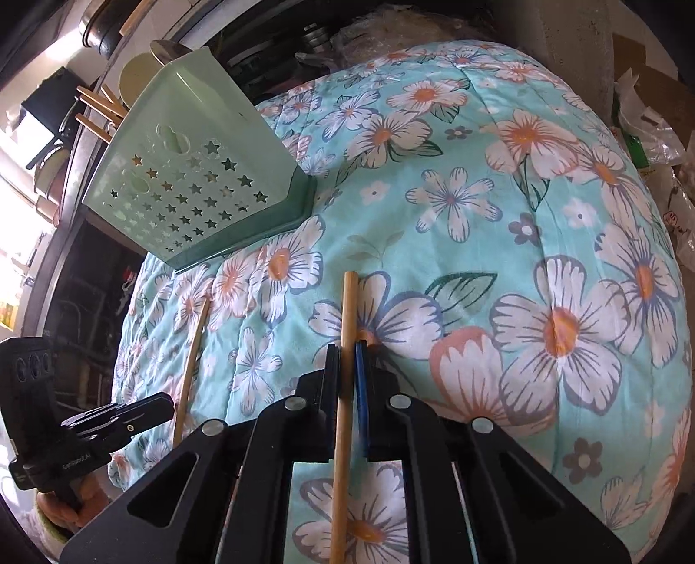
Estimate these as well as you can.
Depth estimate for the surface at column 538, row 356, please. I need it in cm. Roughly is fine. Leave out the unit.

8

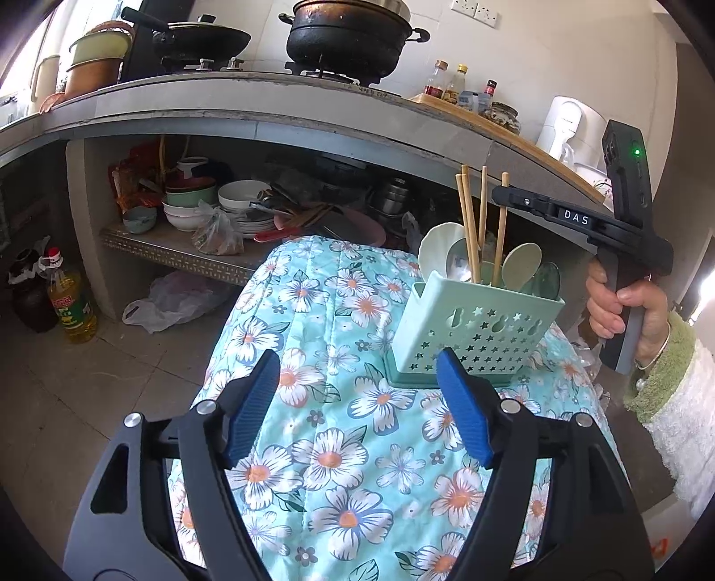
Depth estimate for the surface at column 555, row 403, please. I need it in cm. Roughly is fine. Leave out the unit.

30

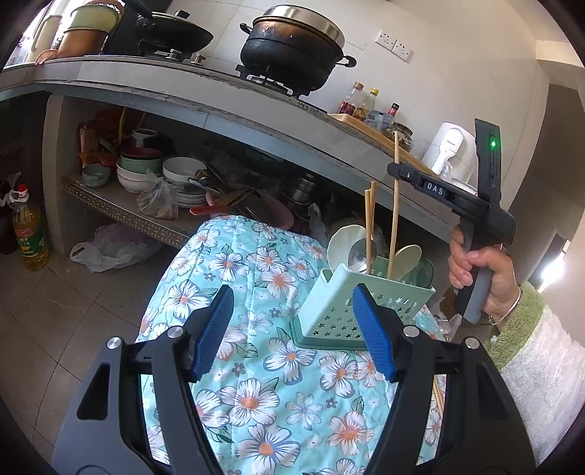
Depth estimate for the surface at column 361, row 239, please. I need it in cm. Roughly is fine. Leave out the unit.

30

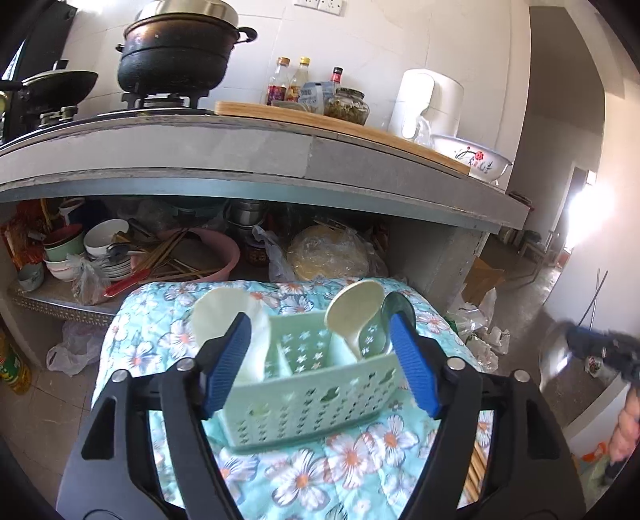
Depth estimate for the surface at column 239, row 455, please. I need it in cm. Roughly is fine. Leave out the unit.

18

